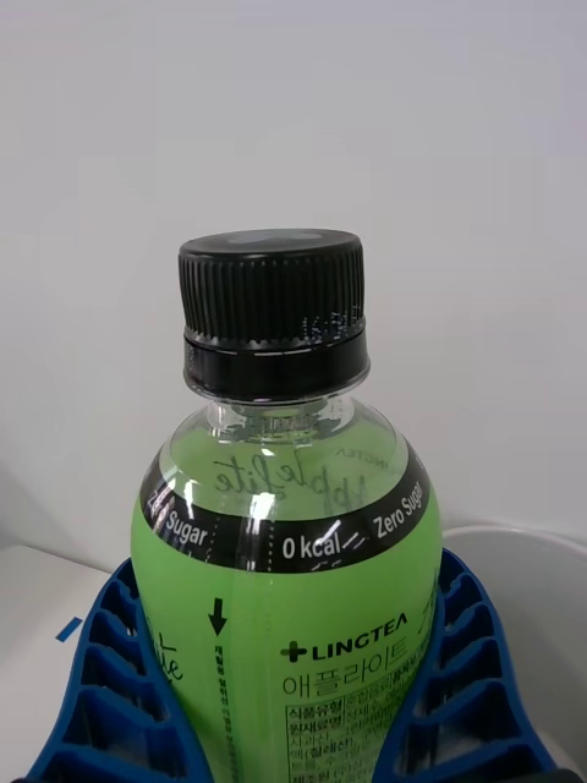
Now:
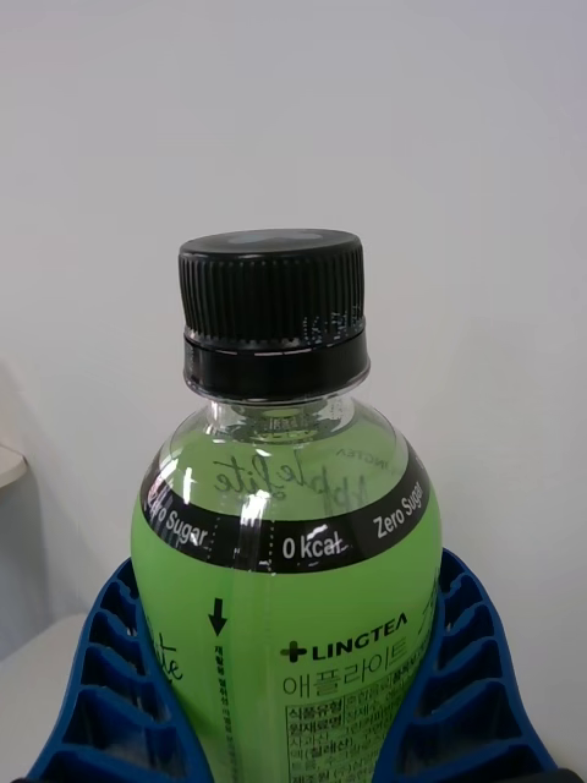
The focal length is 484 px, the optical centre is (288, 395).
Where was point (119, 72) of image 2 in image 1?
[18, 89]
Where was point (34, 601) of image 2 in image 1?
out of view
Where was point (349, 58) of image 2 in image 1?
[180, 99]
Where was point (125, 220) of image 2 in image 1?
[34, 198]
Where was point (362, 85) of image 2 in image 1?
[190, 115]
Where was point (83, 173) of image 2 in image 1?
out of view
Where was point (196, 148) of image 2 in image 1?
[86, 148]
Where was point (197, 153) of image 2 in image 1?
[87, 151]
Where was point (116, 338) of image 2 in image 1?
[34, 289]
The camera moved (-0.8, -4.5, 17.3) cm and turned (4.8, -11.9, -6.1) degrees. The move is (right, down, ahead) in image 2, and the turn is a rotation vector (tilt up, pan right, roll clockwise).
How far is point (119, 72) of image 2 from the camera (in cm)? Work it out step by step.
Same point in image 1: (18, 89)
Lens distortion: small
Without the rotation = (18, 89) rotated by (-4.8, 11.9, 6.1) degrees = (173, 145)
Shift in y = 145 - 72 = 73 px
Pixels from centre = 145 - 395 = -250 px
Depth = (focal length * move down - pixels from centre * move ahead) / shift = (484 * (-4.5) - (-250) * 17.3) / 73 = (-2178 - (-4325)) / 73 = 2147 / 73 = 29.4 cm
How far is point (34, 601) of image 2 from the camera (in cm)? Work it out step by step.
Same point in image 1: out of view, so can't triangulate
Estimated depth ~ 82.6 cm
